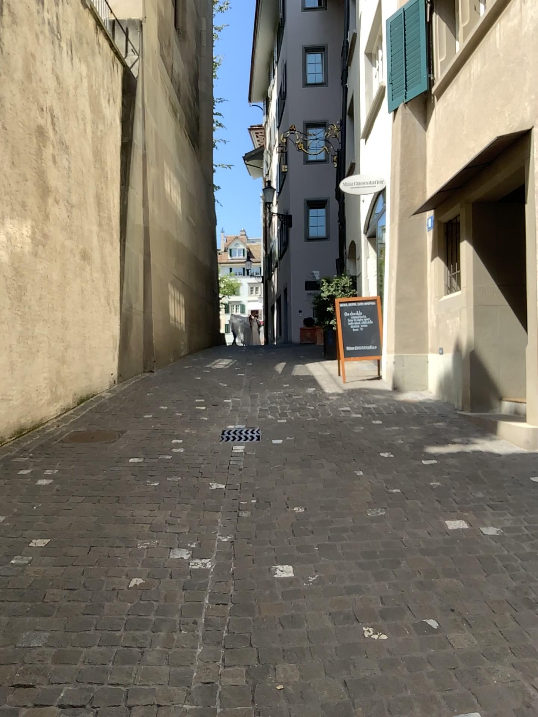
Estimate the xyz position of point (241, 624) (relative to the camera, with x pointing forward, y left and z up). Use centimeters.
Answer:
(241, 12, -107)

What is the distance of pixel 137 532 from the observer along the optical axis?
3.26m

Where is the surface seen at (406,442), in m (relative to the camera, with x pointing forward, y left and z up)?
(4.89, -1.10, -0.70)

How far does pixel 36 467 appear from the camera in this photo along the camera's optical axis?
4.32 meters

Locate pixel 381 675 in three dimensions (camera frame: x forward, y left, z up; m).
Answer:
(2.08, -0.38, -1.10)

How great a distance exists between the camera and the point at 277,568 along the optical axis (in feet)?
9.41

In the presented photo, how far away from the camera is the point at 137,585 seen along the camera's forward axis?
269cm

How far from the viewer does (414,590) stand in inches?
103

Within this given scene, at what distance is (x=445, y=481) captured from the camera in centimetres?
394

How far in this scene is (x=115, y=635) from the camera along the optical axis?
2.31 metres

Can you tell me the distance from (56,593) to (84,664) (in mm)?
541

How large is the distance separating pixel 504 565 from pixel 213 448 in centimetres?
260

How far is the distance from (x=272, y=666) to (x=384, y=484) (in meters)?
1.97

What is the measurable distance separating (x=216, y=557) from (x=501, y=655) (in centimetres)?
138

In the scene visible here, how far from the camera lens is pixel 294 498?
377 cm

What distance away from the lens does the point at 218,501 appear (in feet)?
12.3
